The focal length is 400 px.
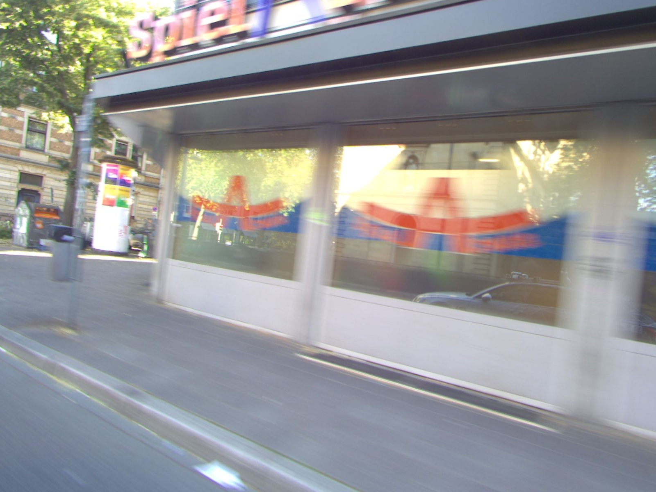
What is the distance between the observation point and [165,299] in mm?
7267

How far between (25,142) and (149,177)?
8.15 m

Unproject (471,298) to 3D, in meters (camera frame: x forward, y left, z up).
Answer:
(4.42, -1.59, -0.56)

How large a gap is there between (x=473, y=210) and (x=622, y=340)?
1.85 m

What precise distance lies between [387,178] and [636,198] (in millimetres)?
2586

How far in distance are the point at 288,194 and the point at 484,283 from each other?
9.75 ft

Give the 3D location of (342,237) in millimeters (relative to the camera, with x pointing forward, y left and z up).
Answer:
(5391, -196, 112)

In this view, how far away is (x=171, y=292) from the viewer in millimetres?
7122

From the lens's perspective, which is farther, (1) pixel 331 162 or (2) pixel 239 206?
(2) pixel 239 206

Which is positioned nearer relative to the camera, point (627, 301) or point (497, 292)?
point (627, 301)

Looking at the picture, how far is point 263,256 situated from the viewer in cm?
1038

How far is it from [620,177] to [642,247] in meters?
0.66

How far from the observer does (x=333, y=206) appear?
18.0 feet

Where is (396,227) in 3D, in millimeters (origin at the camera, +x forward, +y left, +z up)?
(5026, -853, 225)

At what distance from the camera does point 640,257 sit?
365cm

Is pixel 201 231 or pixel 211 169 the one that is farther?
pixel 201 231

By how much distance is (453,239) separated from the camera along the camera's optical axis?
457 cm

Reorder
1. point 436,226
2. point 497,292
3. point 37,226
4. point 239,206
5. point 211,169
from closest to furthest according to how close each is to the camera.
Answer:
point 497,292
point 436,226
point 239,206
point 211,169
point 37,226

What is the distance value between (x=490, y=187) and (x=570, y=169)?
2.57 feet

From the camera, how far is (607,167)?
378cm

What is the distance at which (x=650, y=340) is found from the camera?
3650 mm

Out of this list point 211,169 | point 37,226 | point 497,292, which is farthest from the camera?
point 37,226

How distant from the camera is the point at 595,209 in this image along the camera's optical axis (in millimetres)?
3783
